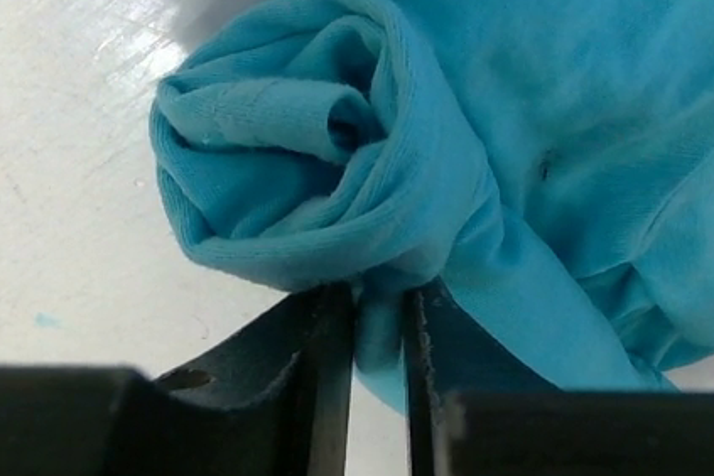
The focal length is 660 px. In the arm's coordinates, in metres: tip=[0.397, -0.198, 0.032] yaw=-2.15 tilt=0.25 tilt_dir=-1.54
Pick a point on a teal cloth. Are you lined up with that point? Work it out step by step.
Teal cloth: at (616, 76)
Where the gripper would land: (383, 260)
Offset right in the picture ≈ 0.051 m
Offset up in the picture ≈ 0.039 m
Picture right, in the arm's axes = (cos(yaw), sin(yaw)) = (cos(-2.15), sin(-2.15)) = (-0.547, -0.837)
Picture up, in the arm's axes = (-sin(yaw), cos(yaw)) = (0.837, -0.547)
Move = offset right · picture right + offset up · picture up = 0.051 · (-0.547, -0.837) + 0.039 · (0.837, -0.547) = (0.005, -0.064) m
Goal = tip + move = (0.397, -0.198) + (0.005, -0.064) = (0.402, -0.262) m
Distance to move = √(0.005² + (-0.064)²) = 0.064 m
Lined up (within 0.02 m)? 0.064 ≥ 0.02, so no
